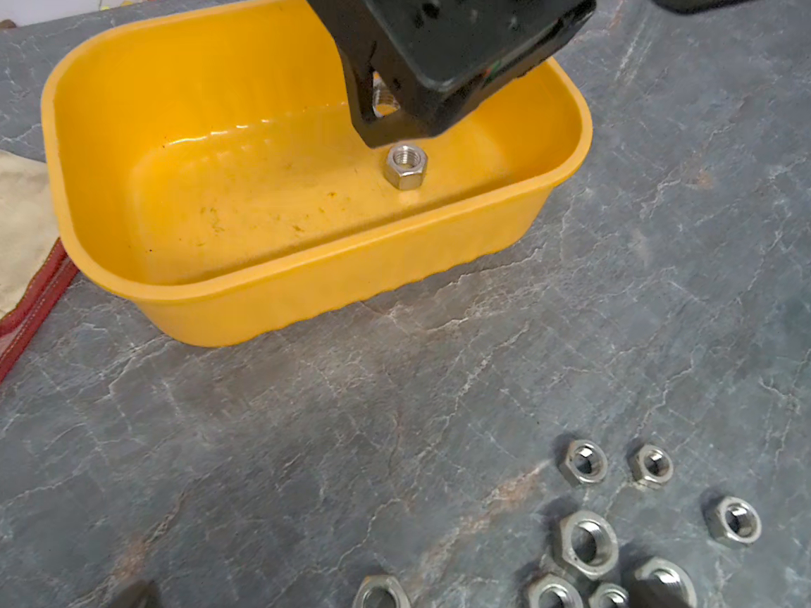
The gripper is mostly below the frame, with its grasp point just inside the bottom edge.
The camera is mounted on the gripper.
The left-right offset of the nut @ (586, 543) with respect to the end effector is 9 centimeters to the right.
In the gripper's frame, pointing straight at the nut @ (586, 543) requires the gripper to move down.
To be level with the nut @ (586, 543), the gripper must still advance 9 centimeters.
